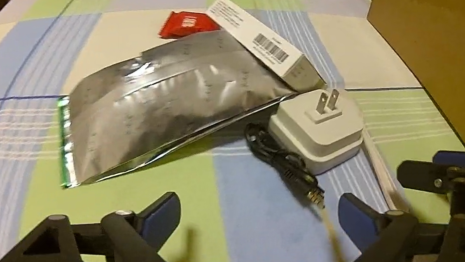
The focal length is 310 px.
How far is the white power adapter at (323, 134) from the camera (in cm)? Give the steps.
Real size ≈ 6.3 cm
Edge pixels: (299, 95), (341, 162)
Size in pixels = sqrt((341 - 299)^2 + (162 - 95)^2) = 79 px
Distance = focal length * real size / size in pixels = 310 * 6.3 / 79 = 24.7 cm
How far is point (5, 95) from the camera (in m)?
0.24
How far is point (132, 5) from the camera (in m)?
0.39
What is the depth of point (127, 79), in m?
0.21
